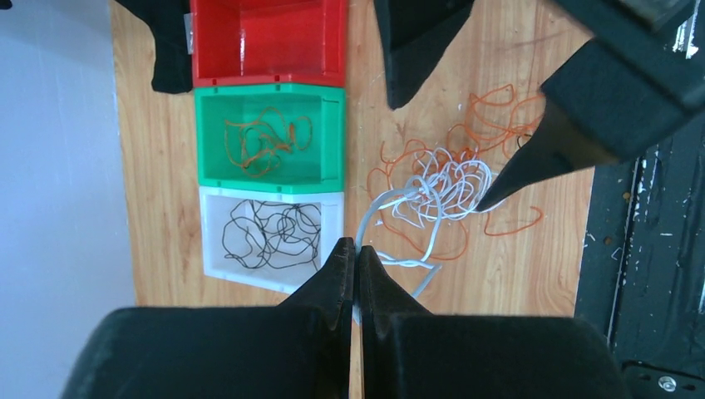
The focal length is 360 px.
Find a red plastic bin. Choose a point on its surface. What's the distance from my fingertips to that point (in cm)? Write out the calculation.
Where the fingertips would meet: at (357, 248), depth ≈ 14.9 cm
Red plastic bin: at (265, 41), depth ≈ 47.5 cm
Forward = object depth − fingertip depth = 47.5 − 14.9 = 32.6 cm
Right of the fingertips ≈ -12.3 cm
Down from the fingertips ≈ -23.4 cm
Distance = √(forward² + right² + down²) = √(32.6² + (-12.3)² + (-23.4)²) = 42.0 cm
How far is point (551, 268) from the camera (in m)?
0.39
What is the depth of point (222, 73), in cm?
46.2
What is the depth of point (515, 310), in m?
0.41
